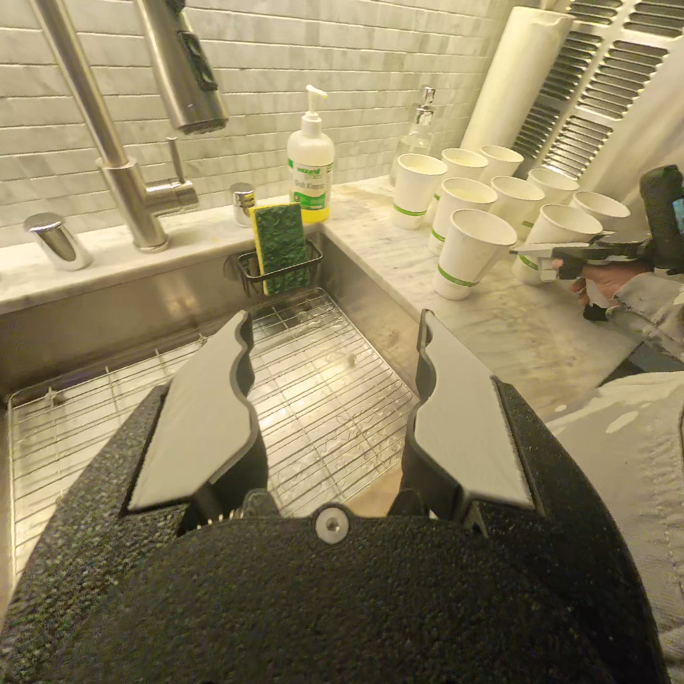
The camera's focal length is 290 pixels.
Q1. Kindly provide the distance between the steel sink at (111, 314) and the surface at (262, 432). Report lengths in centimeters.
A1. 30.2 centimeters.

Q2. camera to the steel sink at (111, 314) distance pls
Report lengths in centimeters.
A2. 45.1 centimeters.

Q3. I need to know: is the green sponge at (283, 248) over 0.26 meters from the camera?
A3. Yep.

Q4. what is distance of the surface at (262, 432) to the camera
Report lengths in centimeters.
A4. 46.8 centimeters.

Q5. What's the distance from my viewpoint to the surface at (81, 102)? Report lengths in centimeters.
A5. 31.1 centimeters.

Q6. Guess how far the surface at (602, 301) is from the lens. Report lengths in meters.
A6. 0.421 meters.

